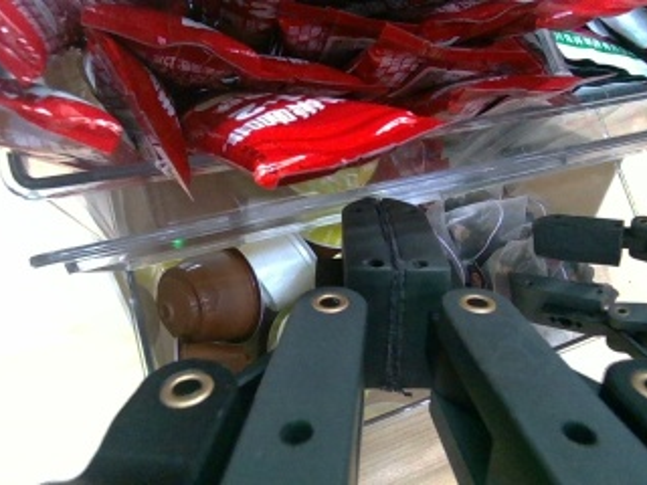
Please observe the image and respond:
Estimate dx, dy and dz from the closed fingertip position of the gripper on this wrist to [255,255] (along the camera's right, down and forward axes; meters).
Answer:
(-0.048, 0.004, 0.100)

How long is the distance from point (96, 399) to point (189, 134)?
0.221 metres

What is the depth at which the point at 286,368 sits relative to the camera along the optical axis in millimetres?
62

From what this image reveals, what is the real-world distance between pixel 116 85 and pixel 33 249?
291 mm

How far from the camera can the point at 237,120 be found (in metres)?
0.070

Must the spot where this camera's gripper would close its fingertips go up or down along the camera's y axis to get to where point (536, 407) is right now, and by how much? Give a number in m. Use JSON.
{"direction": "down", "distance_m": 0.018}

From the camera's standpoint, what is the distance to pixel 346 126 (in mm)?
63

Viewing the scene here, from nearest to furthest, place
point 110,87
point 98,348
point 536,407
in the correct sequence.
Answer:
1. point 536,407
2. point 110,87
3. point 98,348

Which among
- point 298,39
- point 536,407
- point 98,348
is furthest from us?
point 98,348

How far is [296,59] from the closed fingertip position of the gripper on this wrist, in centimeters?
5.0

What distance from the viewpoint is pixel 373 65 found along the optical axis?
85mm

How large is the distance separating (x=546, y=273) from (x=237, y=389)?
22.9 cm

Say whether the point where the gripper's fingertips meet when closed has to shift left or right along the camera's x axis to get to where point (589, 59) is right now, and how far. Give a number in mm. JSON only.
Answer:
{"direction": "right", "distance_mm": 72}

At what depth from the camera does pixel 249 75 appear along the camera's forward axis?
7.9 centimetres

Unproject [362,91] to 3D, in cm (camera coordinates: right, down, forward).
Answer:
(0.9, -3.2, 9.3)

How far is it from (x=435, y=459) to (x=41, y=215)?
312 millimetres

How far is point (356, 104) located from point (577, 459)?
0.180ft

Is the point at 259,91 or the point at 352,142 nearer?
the point at 352,142

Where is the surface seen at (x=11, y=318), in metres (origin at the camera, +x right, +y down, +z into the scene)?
(-0.191, 0.046, 0.278)

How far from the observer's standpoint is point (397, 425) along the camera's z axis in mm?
253

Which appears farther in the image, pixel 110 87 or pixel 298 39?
pixel 298 39

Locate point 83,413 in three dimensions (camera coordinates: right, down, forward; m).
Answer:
(-0.131, 0.094, 0.248)

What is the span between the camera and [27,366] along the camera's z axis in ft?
0.858

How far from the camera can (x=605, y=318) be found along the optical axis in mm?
166

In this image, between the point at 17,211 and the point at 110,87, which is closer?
the point at 110,87

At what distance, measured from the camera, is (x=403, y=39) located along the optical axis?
7.6 cm

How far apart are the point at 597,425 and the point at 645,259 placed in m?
0.190
